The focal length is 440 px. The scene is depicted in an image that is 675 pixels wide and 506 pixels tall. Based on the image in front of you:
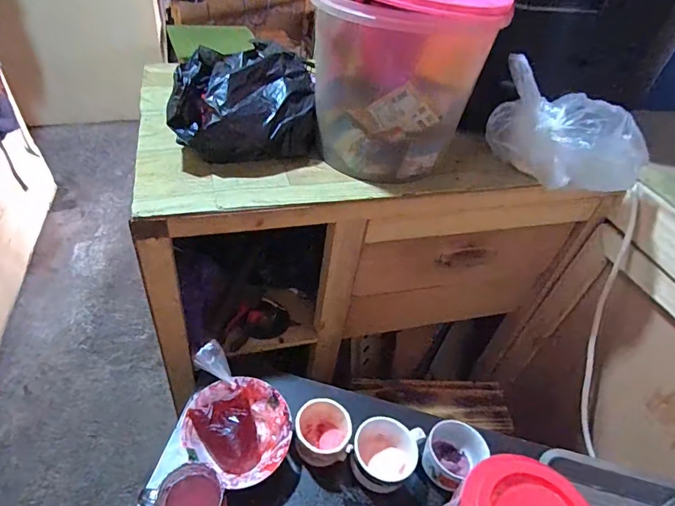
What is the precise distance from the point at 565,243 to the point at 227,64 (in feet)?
2.274

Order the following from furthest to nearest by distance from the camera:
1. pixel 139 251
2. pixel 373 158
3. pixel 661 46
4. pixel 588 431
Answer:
1. pixel 588 431
2. pixel 661 46
3. pixel 373 158
4. pixel 139 251

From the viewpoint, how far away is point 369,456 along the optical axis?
2.170 feet

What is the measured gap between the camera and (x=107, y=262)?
189.6 centimetres

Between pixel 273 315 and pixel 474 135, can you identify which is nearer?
pixel 474 135

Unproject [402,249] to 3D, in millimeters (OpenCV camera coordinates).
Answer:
(105, -5, 741)

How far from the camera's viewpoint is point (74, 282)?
5.921ft

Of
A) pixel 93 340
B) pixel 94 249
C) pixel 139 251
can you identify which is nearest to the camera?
pixel 139 251

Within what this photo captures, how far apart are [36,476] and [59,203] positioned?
1507mm

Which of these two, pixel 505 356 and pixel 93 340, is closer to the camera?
pixel 505 356

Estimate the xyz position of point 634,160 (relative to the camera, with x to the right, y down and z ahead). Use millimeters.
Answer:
(419, -133, 667)

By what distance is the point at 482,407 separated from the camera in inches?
35.47

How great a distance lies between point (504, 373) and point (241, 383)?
69.7 centimetres

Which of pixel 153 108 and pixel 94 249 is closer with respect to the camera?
pixel 153 108

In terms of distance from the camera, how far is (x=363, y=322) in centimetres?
93.9

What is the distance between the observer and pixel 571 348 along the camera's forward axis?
944 mm

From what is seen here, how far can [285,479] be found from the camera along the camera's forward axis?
0.616m

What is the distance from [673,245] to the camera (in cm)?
72.1

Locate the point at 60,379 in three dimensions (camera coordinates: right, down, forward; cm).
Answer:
(-99.5, 45.5, 147.8)

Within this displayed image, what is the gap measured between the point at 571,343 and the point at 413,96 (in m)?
0.650

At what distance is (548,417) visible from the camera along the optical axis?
3.280 feet

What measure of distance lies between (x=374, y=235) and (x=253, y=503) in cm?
42.2

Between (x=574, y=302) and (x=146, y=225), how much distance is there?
815mm
